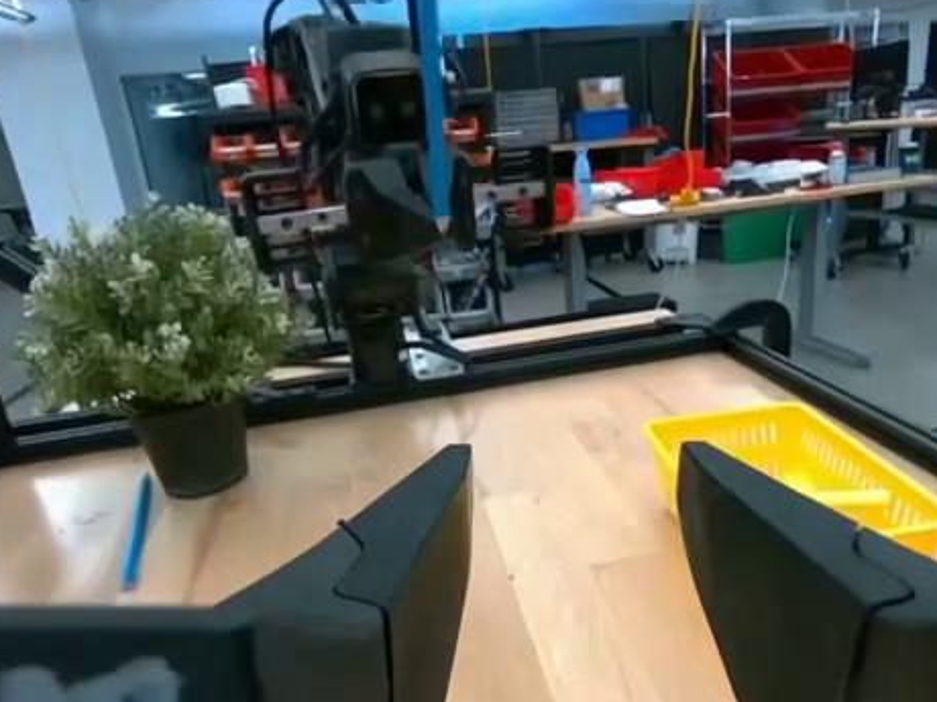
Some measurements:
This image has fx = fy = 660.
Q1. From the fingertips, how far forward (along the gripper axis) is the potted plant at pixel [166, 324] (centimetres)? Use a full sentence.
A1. The forward distance from the fingertips along the tool axis to the potted plant at pixel [166, 324] is 32.5 cm.

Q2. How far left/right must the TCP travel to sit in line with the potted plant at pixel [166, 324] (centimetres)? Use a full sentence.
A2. Taken left-right from the claw, the potted plant at pixel [166, 324] is located 24.6 cm to the left.

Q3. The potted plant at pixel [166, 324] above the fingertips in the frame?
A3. Yes.

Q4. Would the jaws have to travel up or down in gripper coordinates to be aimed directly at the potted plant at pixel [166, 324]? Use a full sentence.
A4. To aim directly at the potted plant at pixel [166, 324], the end effector must shift, in its own frame, down.

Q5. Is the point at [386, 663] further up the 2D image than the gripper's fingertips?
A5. No.

